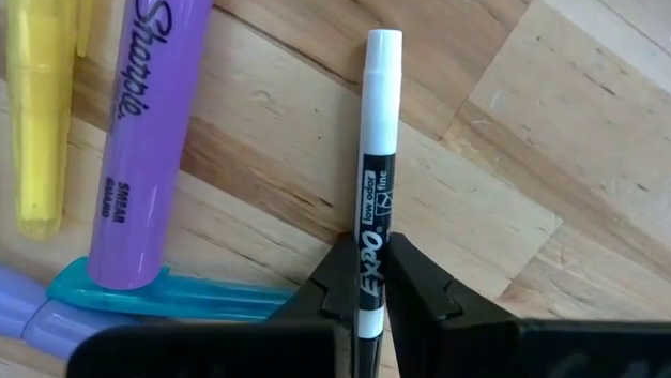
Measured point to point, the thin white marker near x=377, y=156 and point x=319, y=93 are 2.3 cm apart.
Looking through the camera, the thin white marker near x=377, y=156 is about 8.8 cm away.
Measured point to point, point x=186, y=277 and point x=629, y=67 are 13.7 cm apart.
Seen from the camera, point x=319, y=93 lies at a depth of 9.1 cm.
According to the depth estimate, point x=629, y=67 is 8.9 cm from the camera.
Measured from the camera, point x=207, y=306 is 10.3 cm away.
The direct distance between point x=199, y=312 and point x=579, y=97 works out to 12.2 cm.
